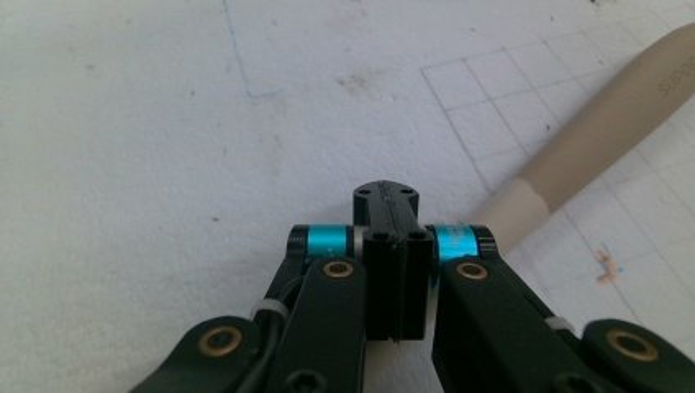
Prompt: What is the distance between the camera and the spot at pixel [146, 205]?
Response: About 118mm from the camera.

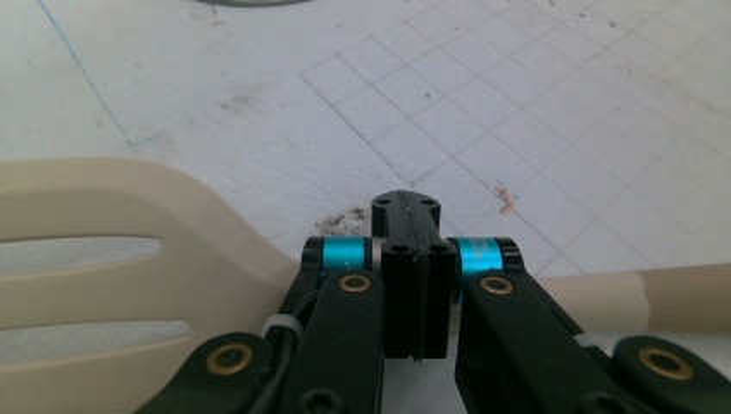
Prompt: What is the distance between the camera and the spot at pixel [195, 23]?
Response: About 176mm from the camera.

